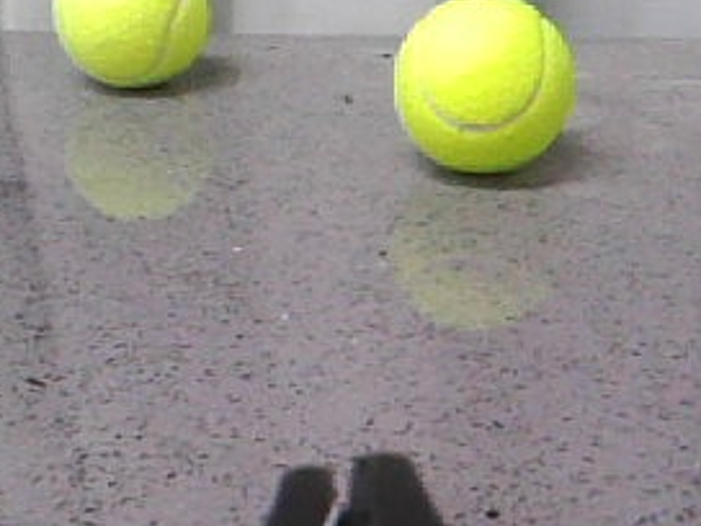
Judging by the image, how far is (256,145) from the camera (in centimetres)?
50.4

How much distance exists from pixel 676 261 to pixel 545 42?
3.78 inches

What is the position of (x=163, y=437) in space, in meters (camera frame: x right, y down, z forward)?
(-0.046, 0.042, 0.311)

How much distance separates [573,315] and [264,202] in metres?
0.128

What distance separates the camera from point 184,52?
558 mm

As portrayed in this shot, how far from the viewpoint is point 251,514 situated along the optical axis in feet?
0.931

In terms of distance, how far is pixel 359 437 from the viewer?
0.313 m

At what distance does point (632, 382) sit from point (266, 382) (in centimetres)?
9.7

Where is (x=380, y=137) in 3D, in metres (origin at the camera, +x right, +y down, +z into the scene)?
(0.012, -0.051, 0.516)

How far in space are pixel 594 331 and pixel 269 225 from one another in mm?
122

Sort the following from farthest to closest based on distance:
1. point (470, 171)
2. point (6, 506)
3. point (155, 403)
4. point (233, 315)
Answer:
1. point (470, 171)
2. point (233, 315)
3. point (155, 403)
4. point (6, 506)

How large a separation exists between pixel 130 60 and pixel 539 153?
0.620ft

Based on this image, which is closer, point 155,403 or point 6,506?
point 6,506

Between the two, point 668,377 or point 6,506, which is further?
point 668,377

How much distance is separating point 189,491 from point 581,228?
0.194 meters

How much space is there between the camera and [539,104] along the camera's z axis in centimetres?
45.0

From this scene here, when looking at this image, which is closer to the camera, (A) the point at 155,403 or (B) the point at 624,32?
(A) the point at 155,403

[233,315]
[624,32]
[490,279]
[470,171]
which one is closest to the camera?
[233,315]

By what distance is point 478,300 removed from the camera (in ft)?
1.258

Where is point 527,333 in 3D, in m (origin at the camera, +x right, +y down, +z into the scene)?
(0.050, 0.020, 0.363)

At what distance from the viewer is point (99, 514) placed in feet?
0.927

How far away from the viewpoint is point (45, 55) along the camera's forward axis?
2.029ft

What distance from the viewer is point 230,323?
14.43 inches
